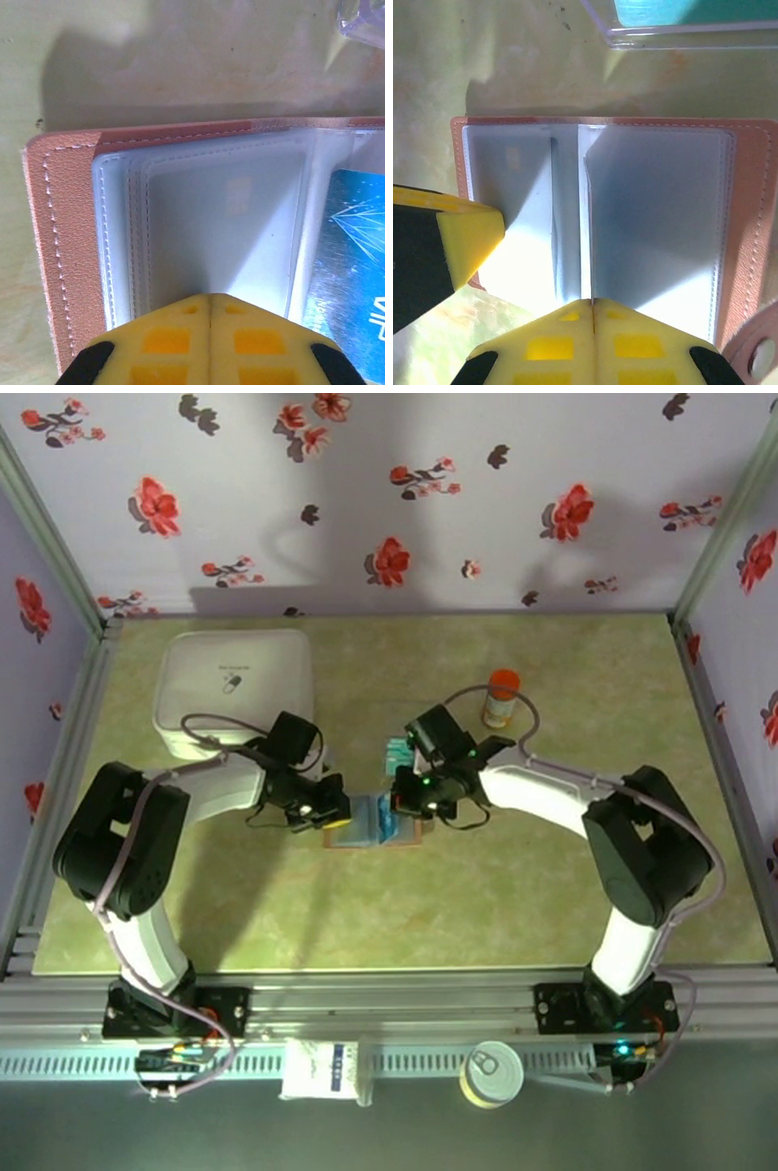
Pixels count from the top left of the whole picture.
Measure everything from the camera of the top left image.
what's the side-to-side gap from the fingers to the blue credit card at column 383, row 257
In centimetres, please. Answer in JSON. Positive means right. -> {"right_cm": 5.7}
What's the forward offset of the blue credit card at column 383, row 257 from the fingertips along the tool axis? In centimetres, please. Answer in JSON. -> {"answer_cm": 1.2}
